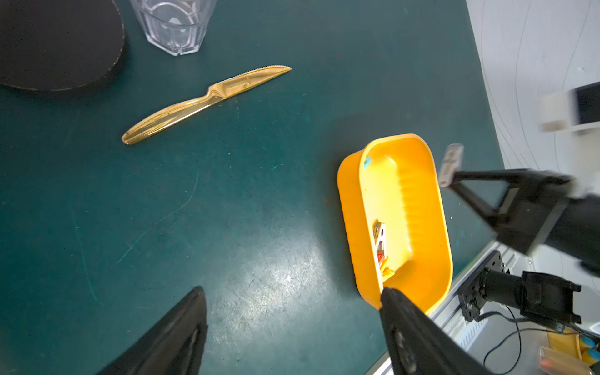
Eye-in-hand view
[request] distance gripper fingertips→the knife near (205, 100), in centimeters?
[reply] Roughly 23 centimetres.
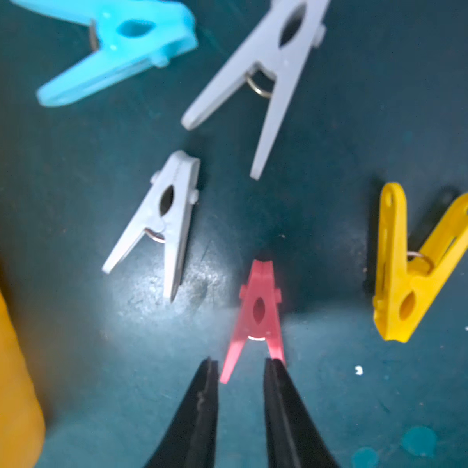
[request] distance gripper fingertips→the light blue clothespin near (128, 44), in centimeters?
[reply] Roughly 12 centimetres.
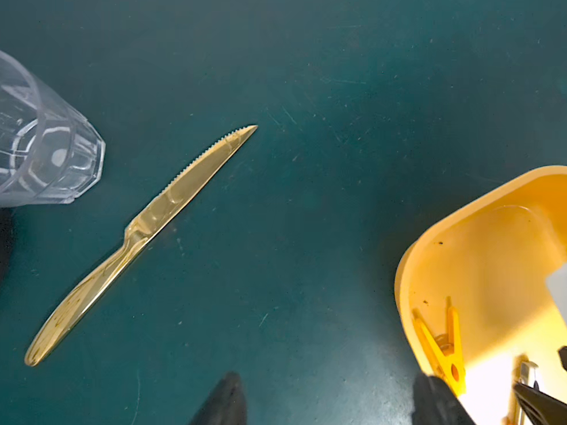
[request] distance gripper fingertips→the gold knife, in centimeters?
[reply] Roughly 24 centimetres.
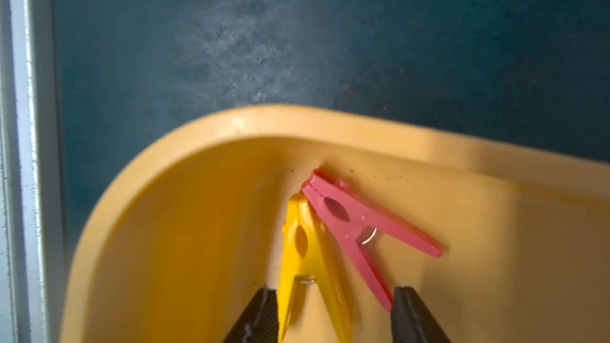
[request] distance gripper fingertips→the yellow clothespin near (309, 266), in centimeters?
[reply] Roughly 3 centimetres.
